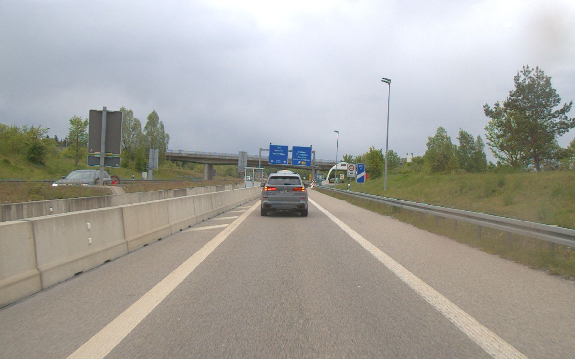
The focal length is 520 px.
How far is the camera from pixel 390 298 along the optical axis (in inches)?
268

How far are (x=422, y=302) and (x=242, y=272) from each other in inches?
125

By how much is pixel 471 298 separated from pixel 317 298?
6.74 feet

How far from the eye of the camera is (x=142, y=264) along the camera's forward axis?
9.29m

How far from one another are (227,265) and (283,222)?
9.39m

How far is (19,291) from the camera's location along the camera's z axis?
20.9 ft

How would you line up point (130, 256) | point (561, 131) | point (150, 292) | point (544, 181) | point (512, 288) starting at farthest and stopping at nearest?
point (561, 131), point (544, 181), point (130, 256), point (512, 288), point (150, 292)

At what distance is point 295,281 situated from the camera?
26.0ft

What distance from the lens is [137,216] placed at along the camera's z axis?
444 inches

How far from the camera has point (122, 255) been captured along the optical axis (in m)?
10.0

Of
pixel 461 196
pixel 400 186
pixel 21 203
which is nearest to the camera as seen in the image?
pixel 21 203

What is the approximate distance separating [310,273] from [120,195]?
12.6m

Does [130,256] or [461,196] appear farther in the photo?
[461,196]

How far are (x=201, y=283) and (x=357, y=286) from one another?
2293 millimetres

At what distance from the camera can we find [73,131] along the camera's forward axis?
7454 cm

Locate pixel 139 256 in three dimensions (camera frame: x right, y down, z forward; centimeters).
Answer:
(-286, 142, 1014)

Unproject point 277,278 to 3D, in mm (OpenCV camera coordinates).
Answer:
(-153, 1467, 8102)

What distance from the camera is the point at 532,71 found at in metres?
35.9

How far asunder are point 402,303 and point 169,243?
7.08 meters

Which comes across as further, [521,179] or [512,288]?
[521,179]

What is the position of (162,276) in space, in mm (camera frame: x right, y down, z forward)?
(-1948, 1437, 8176)

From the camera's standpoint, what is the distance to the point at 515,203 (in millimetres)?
22700
